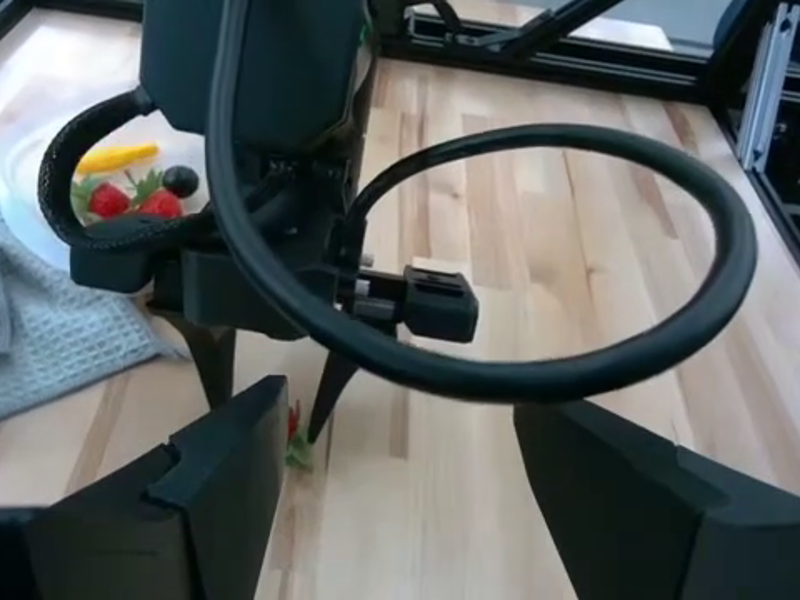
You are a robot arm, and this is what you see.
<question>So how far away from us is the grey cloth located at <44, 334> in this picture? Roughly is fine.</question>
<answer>Roughly 13 inches</answer>
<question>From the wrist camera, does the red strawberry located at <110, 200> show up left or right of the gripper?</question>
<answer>Left</answer>
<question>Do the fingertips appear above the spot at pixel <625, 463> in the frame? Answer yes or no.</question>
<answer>Yes</answer>
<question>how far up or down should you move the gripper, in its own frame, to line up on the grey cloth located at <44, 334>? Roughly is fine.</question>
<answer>Down: 3 inches</answer>
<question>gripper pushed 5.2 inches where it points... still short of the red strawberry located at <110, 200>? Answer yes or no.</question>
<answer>Yes</answer>
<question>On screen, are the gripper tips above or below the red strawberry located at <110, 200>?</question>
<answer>Below</answer>
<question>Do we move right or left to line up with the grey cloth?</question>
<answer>Left</answer>
